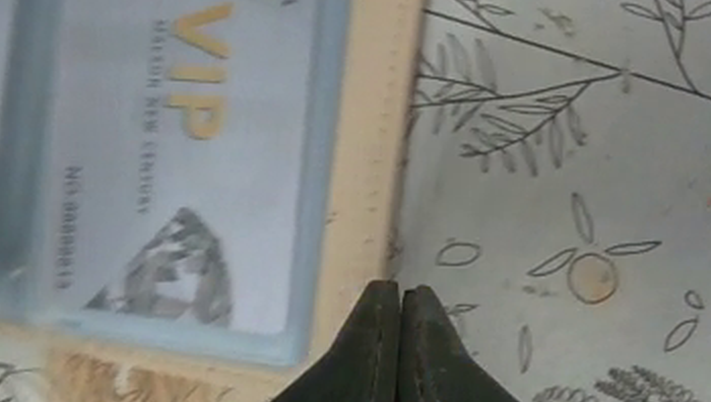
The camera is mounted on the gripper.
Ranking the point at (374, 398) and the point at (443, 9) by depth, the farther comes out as the point at (443, 9).
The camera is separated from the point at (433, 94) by 6.7 in.
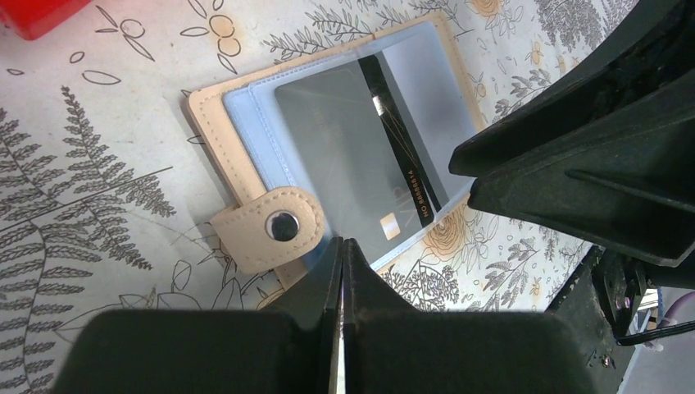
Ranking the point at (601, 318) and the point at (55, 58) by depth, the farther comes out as the point at (601, 318).
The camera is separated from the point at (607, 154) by 4.9 in.
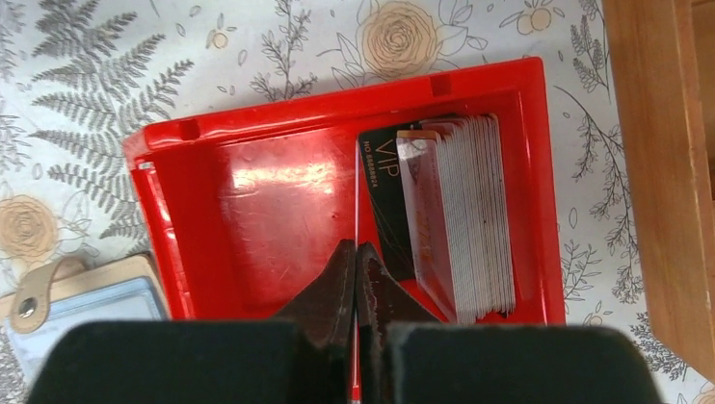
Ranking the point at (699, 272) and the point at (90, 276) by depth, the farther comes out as the point at (90, 276).
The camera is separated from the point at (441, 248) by 7.2 in.
